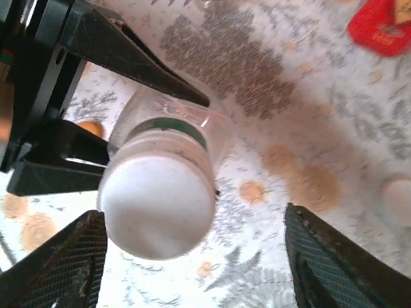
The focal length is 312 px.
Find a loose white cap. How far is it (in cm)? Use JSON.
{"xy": [406, 200], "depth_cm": 26.5}
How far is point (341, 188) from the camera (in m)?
0.283
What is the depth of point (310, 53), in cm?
31.9
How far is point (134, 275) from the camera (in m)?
0.282
